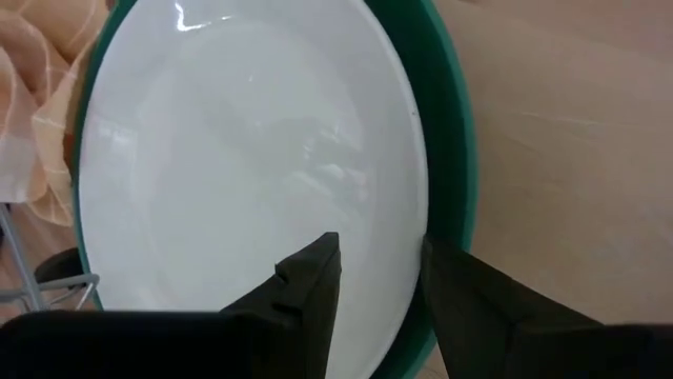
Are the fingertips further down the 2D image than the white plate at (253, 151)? yes
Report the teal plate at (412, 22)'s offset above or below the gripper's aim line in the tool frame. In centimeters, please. 7.2 up
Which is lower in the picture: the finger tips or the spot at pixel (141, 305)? the spot at pixel (141, 305)
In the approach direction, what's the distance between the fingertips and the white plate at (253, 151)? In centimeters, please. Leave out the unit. 7.7
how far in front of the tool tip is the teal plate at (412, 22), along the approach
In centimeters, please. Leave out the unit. 4.2
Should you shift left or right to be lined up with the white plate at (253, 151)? left
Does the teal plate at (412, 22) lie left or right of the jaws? right
